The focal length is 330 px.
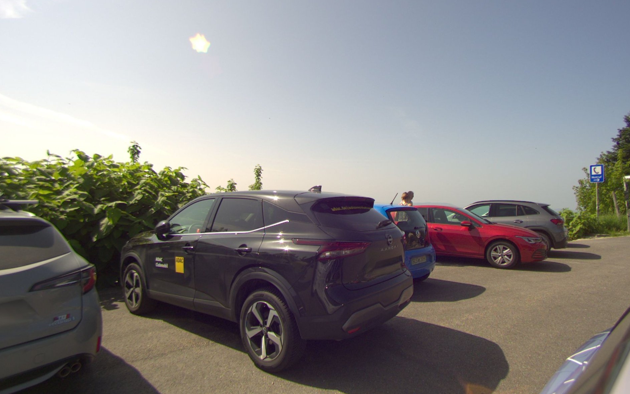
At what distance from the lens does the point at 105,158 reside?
700 cm

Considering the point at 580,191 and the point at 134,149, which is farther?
the point at 580,191

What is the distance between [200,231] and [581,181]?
25674mm

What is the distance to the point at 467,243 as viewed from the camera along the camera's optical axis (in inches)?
317

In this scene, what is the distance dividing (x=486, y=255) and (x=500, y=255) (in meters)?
0.29

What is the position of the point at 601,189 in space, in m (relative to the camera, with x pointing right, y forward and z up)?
(17.99, 21.10, 0.46)

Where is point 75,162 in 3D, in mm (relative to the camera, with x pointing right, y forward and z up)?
(-4890, 6720, 669)

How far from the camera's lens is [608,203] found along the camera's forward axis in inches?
833

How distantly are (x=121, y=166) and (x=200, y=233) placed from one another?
5.07 metres

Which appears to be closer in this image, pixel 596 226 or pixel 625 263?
pixel 625 263

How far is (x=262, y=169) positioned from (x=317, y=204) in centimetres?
1208

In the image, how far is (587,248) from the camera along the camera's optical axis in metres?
10.9

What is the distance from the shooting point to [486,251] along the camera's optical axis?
783 cm

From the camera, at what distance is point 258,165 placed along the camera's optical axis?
48.4 feet

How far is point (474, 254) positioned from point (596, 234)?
42.6ft

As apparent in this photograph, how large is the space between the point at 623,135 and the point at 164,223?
1982 inches

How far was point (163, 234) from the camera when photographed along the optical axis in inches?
165

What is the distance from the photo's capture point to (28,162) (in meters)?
6.56

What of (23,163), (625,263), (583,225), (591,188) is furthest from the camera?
(591,188)

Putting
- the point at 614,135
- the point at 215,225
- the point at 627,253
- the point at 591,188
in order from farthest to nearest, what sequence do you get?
the point at 614,135 → the point at 591,188 → the point at 627,253 → the point at 215,225

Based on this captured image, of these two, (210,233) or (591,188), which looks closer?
(210,233)

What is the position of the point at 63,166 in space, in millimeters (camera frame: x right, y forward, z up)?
(-4966, 6498, 589)

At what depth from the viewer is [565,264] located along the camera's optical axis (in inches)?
315
